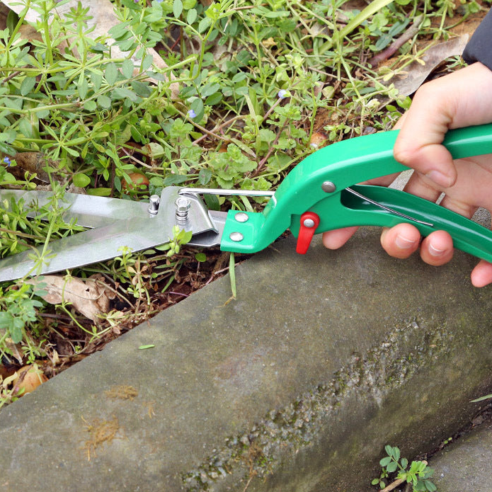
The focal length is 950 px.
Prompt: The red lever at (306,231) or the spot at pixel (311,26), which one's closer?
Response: the red lever at (306,231)

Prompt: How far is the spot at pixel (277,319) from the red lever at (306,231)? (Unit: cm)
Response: 5.5 centimetres

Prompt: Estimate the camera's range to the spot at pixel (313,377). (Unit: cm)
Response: 53.7 centimetres

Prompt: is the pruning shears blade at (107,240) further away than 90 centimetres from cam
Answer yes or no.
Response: no

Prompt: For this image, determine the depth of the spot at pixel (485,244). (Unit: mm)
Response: 568 millimetres

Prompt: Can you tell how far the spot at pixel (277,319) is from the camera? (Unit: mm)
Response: 555 millimetres

